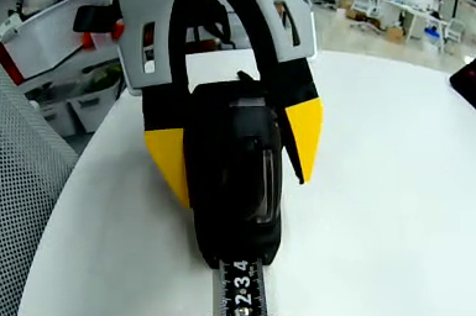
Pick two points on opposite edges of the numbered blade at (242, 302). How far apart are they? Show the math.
Real span ≈ 2.2 cm
Edges: (220, 304), (265, 301)
Span in pixels = sqrt((265 - 220)^2 + (304 - 301)^2) = 45 px
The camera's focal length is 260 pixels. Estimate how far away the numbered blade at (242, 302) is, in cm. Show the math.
Distance = focal length * real span / span in pixels = 260 * 2.2 / 45 = 12.7 cm
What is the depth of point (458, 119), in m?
0.263
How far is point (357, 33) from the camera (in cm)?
277.2
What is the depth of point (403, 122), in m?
0.251
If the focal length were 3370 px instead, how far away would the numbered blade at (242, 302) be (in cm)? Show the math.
Distance = focal length * real span / span in pixels = 3370 * 2.2 / 45 = 164.8 cm
